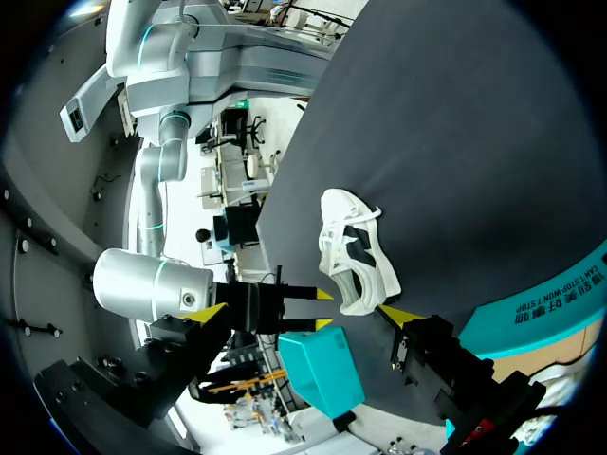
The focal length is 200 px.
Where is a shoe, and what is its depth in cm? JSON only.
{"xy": [353, 258], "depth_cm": 36.4}
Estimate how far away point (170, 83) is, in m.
0.428
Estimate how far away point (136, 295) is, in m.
0.182
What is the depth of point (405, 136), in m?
0.293
